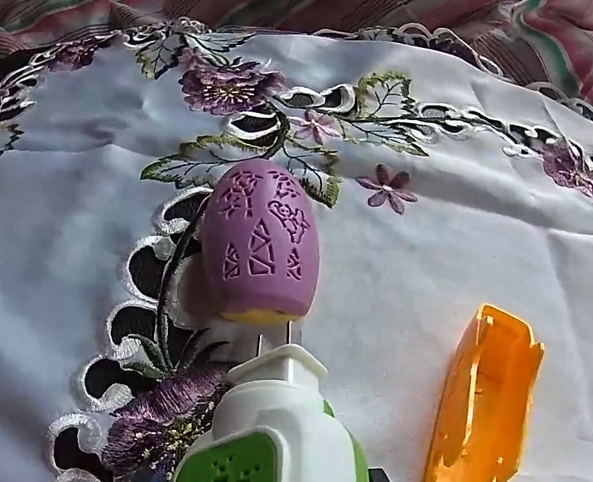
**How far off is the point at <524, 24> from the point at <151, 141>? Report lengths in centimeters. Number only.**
34.6

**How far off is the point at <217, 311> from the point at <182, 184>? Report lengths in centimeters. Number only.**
7.3

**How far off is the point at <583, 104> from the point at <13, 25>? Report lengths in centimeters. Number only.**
62.3

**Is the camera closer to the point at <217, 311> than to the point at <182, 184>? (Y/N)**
Y.

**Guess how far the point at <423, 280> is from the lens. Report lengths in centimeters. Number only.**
17.9

